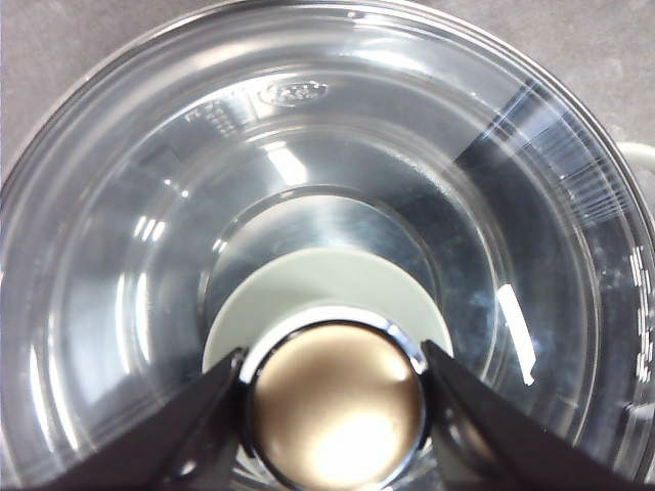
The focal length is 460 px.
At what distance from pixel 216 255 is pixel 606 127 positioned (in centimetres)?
26.3

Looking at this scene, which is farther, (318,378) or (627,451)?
(627,451)

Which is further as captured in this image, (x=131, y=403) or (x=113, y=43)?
(x=113, y=43)

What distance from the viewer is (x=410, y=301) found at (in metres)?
0.147

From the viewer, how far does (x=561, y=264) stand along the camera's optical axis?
0.194 m

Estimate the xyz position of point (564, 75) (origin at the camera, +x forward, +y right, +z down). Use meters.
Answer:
(0.306, 0.146, -0.111)

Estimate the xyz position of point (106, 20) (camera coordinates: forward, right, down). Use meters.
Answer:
(0.288, -0.144, -0.138)

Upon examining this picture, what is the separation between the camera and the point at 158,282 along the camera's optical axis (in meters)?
0.224

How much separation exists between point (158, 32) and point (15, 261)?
90 millimetres

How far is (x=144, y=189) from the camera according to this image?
189mm

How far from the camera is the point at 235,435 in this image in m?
0.110

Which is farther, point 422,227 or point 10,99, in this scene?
point 10,99

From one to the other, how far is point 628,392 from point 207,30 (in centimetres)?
19.8

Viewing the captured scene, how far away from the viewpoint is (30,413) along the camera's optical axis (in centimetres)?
16.5

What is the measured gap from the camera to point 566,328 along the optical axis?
19.6 centimetres

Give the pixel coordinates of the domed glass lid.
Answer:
(306,183)

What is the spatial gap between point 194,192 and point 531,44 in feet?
0.775

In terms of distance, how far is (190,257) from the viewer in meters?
0.238
